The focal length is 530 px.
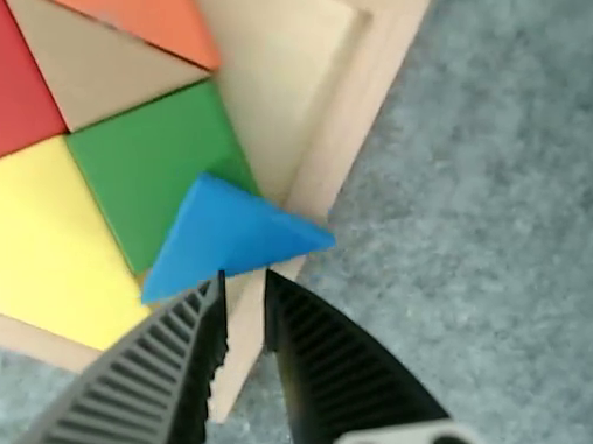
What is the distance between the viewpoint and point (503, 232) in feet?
0.441

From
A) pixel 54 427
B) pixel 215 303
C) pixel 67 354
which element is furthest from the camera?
pixel 67 354

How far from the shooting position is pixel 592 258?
137 mm

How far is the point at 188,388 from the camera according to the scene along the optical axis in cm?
9.1

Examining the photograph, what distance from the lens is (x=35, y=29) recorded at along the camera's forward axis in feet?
0.362

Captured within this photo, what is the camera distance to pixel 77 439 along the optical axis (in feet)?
0.255

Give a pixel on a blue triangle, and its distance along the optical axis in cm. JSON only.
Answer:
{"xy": [234, 232], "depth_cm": 12.0}

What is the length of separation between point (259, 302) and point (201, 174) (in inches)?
1.41

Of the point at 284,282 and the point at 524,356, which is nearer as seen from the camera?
the point at 284,282

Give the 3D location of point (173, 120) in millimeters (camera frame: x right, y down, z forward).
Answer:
(-27, -22, 116)

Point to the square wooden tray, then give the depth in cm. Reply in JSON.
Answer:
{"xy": [386, 39], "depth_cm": 11.2}

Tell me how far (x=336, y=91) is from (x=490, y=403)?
9.9 centimetres

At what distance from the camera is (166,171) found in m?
0.120

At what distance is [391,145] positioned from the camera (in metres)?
0.127

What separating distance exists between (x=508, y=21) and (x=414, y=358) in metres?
0.088

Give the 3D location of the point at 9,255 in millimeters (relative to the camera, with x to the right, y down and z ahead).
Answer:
(-69, 8, 126)

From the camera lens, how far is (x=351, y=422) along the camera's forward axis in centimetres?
8.4
